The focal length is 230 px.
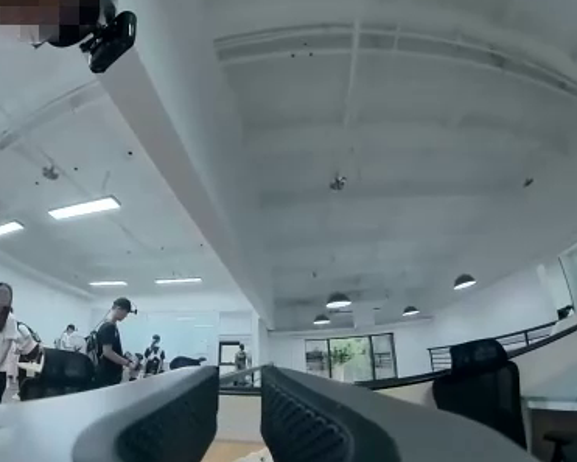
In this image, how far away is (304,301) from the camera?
7.07 meters

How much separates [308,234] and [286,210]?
90.6cm

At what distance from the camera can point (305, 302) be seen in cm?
711.1

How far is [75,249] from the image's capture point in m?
4.40

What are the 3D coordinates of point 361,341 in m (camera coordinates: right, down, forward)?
(2.249, 3.183, 6.545)

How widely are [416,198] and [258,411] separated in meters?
4.30

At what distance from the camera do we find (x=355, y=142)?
309.2cm

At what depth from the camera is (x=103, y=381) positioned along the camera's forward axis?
1549 mm

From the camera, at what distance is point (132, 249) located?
4895 mm

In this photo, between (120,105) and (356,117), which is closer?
(120,105)

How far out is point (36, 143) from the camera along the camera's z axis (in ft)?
6.53

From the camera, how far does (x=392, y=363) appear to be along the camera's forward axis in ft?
20.46

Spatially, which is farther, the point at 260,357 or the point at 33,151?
the point at 260,357

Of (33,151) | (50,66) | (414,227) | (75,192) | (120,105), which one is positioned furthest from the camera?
(414,227)

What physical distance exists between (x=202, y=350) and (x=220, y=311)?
108.4cm

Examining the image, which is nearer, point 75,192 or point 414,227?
point 75,192

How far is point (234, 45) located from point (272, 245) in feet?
12.63

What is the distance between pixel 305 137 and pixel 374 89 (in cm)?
98.3

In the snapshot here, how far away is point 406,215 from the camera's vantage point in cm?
461.0

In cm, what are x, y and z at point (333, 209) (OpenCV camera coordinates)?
(80.7, -39.0, 426.9)

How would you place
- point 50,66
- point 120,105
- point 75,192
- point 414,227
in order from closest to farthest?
point 120,105 < point 50,66 < point 75,192 < point 414,227

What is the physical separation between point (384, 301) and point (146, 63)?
7750 mm

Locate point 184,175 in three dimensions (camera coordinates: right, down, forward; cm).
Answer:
(-59.8, -34.0, 127.5)
